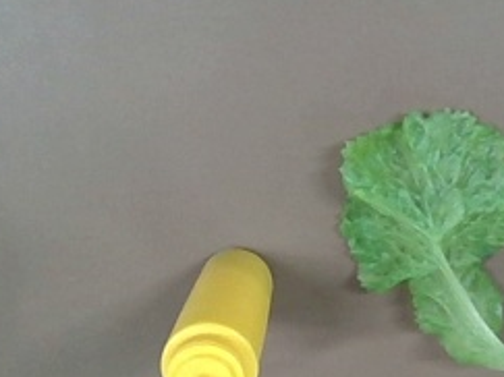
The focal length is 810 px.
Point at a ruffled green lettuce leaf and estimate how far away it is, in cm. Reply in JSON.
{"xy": [436, 224], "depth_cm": 48.9}
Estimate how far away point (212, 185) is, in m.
0.511
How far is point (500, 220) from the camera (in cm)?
50.0
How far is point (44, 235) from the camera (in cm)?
52.4
